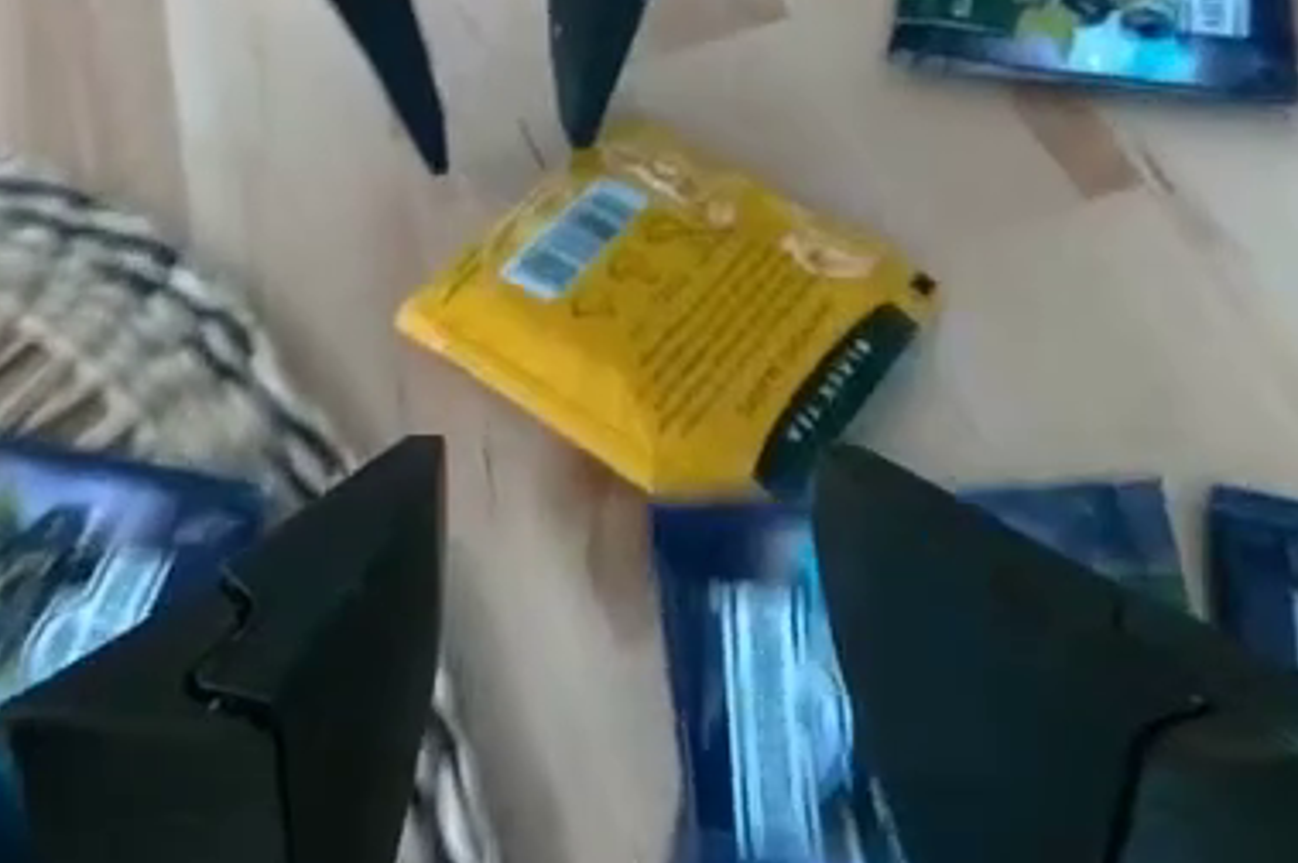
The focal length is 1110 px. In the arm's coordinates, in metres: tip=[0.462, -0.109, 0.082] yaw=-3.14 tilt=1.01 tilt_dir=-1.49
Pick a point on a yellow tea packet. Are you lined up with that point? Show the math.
Yellow tea packet: at (669, 316)
Where the gripper would land if it went straight down: (678, 694)
Error right in the picture ≈ 0.003 m
Error up in the picture ≈ 0.059 m
Picture right, in the arm's axes = (cos(yaw), sin(yaw)) = (cos(-3.14), sin(-3.14)) = (-1.000, -0.002)
Picture up, in the arm's axes = (-sin(yaw), cos(yaw)) = (0.002, -1.000)
Move = error right · picture right + error up · picture up = 0.003 · (-1.000, -0.002) + 0.059 · (0.002, -1.000) = (-0.003, -0.059) m
Target = tip + move = (0.462, -0.109) + (-0.003, -0.059) = (0.459, -0.168) m
Length of the move = √((-0.003)² + (-0.059)²) = 0.059 m
Lined up (within 0.02 m)? 0.059 ≥ 0.02, so no
